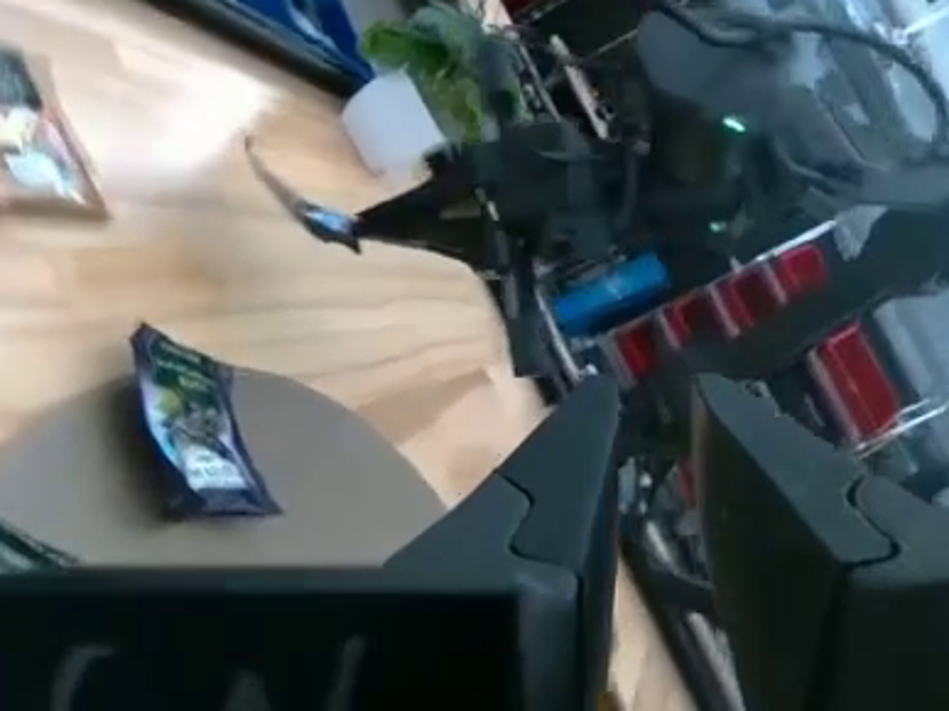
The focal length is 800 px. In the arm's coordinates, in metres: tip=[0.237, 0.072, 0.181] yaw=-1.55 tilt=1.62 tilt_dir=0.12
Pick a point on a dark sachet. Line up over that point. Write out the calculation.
Dark sachet: pixel (212, 479)
Spot straight below the gripper: left of the image
Gap right in the image ~ 0.022 m
Gap up in the image ~ 0.158 m
Image right, in the arm's axes = (cos(yaw), sin(yaw)) = (cos(-1.55), sin(-1.55)) = (0.021, -1.000)
Image up, in the arm's axes = (-sin(yaw), cos(yaw)) = (1.000, 0.021)
Move = gap right * image right + gap up * image up = 0.022 * (0.021, -1.000) + 0.158 * (1.000, 0.021) = (0.158, -0.019) m
New position = tip + move = (0.237, 0.072) + (0.158, -0.019) = (0.395, 0.053) m
Distance to move = sqrt(0.158**2 + (-0.019)**2) = 0.159 m
Already lined up (within 0.02 m)? 0.159 >= 0.02, so no
